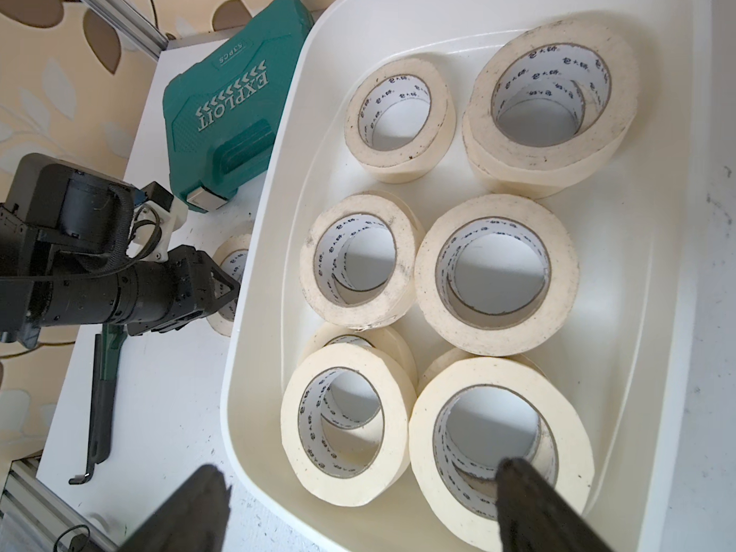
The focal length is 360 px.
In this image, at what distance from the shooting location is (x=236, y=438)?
31.1cm

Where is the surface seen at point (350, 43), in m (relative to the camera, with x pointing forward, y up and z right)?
(0.383, 0.229, -0.019)

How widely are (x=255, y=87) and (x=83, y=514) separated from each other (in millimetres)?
585

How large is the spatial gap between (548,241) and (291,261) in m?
0.241

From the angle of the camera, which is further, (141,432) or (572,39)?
(141,432)

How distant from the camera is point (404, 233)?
303mm

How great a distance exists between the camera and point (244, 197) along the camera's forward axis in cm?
48.0

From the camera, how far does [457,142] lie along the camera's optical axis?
375 millimetres

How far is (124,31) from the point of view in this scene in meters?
0.607

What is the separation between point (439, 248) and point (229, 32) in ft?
1.764

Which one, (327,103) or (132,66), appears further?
(132,66)

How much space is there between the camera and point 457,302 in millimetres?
309

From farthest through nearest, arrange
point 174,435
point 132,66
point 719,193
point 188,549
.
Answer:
point 132,66 > point 174,435 > point 719,193 > point 188,549

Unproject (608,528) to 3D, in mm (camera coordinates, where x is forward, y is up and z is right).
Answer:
(230, -148, 150)

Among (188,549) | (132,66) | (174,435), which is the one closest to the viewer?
(188,549)

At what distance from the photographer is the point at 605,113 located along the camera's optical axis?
0.267 m

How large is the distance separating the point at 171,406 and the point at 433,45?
1.672 feet

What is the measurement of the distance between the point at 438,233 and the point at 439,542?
0.699ft

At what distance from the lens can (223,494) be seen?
0.093 metres

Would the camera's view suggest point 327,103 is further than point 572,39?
Yes

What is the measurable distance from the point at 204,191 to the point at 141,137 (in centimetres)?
27.4

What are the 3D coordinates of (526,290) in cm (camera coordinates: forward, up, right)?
(32.1, -1.2, 13.8)

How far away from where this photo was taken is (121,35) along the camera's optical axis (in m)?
0.613
